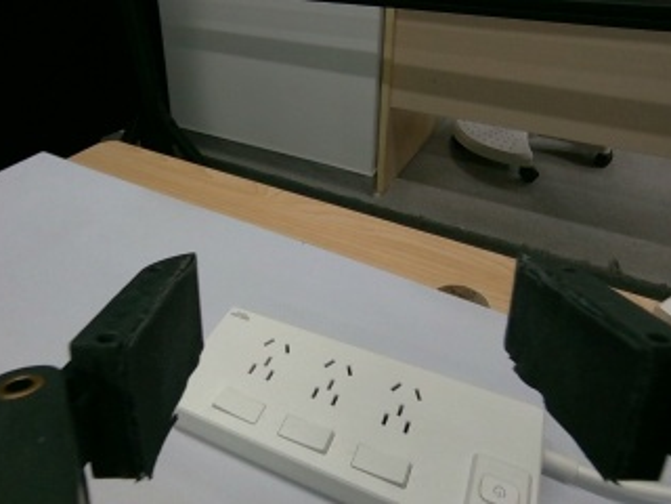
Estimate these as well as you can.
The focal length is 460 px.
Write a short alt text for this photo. A white power strip lies on a pale surface between two dark gripper fingers.
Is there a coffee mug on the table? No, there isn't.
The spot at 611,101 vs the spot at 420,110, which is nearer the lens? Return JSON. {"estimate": "spot at 611,101"}
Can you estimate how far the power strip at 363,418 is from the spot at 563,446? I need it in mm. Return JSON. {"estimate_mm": 120}
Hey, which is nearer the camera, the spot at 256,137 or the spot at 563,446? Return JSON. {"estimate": "spot at 563,446"}
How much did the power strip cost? Can't tell from the photo.
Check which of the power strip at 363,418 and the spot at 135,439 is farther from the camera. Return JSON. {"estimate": "power strip at 363,418"}
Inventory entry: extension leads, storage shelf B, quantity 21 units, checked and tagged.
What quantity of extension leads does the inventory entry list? The entry lists 21 units.
